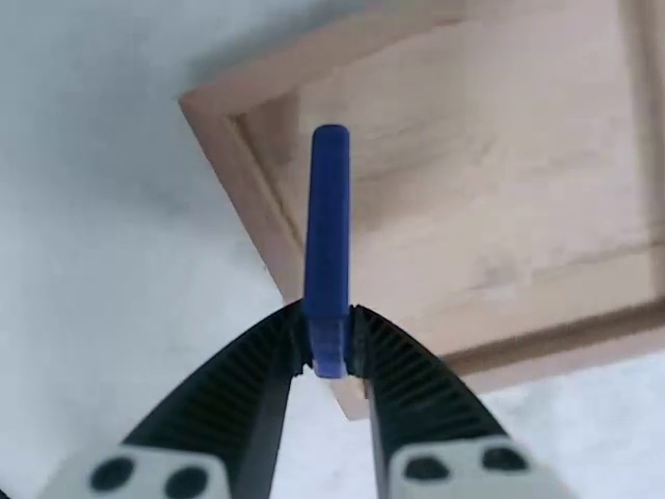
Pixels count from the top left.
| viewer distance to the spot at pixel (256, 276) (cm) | 15.6 |
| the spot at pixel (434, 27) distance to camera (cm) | 12.0 |
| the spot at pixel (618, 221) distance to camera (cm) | 14.3 |
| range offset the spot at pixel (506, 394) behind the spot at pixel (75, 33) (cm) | 5.2 |
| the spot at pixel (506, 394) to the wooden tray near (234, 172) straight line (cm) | 12.6 |
